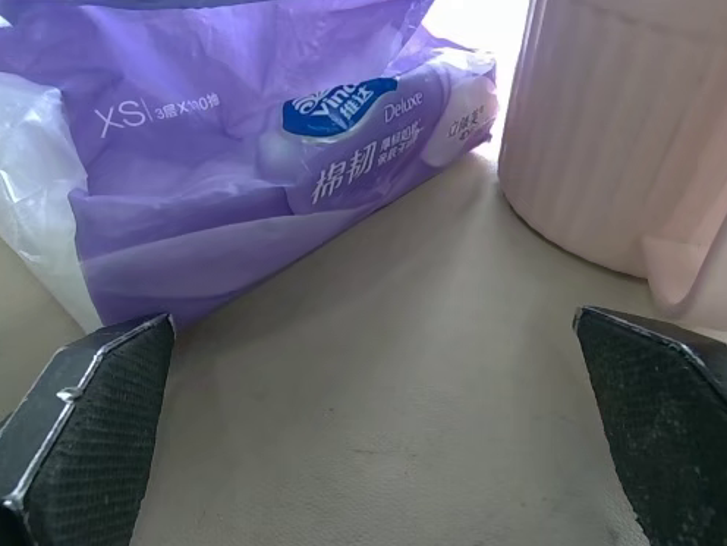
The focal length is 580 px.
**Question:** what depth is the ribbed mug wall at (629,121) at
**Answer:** around 11.2cm

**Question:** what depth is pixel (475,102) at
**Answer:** around 15.5cm

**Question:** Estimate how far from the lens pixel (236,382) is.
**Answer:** around 10.7cm

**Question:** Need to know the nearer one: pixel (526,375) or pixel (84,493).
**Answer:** pixel (84,493)

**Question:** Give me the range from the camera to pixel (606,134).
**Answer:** around 11.7cm

